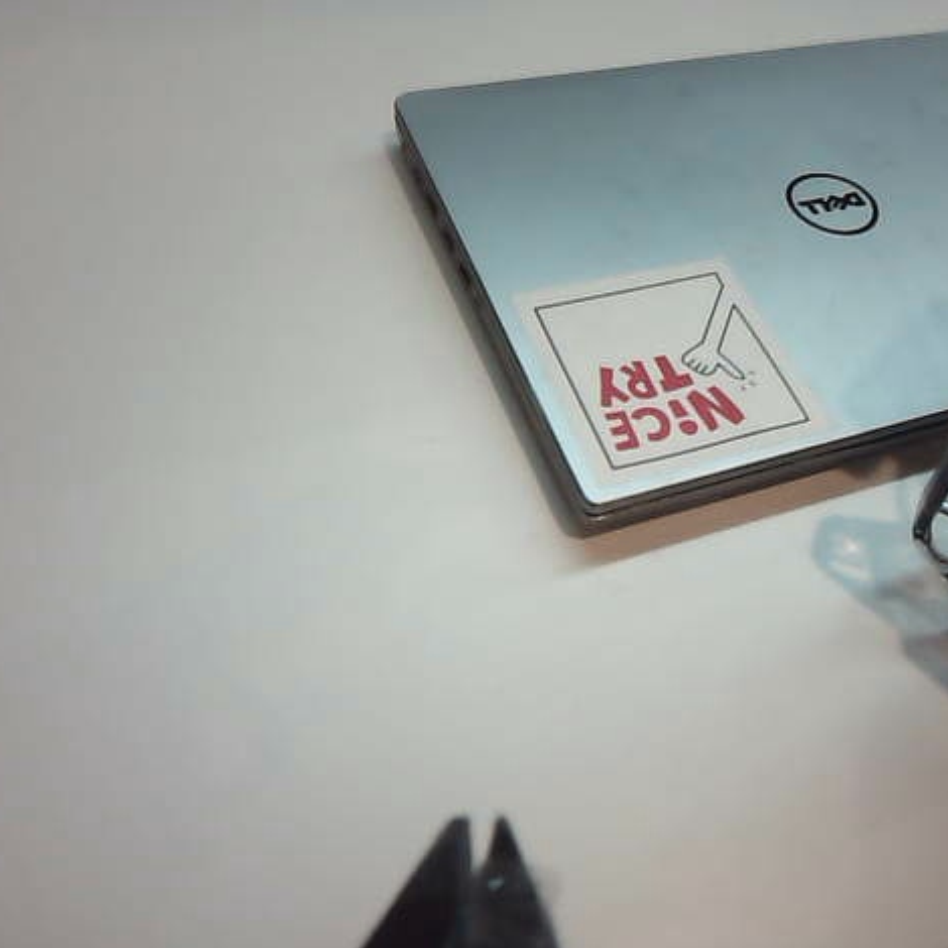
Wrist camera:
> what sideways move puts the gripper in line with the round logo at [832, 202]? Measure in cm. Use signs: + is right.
+11.9
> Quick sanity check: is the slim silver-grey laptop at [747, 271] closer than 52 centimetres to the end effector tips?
Yes
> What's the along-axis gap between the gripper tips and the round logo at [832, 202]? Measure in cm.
34.2
